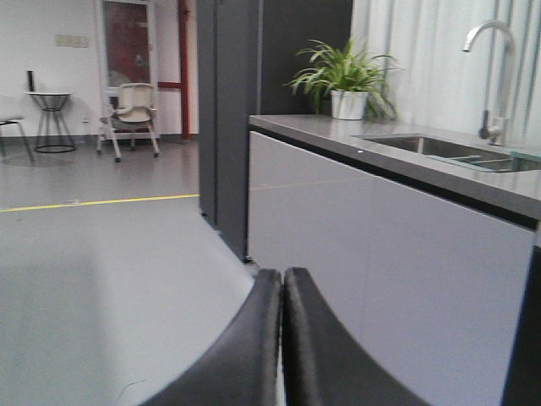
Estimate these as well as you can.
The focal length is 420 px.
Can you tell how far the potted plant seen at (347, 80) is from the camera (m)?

1.958

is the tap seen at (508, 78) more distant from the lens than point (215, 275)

no

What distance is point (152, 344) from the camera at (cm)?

161.9

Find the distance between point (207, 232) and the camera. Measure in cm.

276.1

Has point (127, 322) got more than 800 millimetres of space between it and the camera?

yes

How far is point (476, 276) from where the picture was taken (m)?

0.943

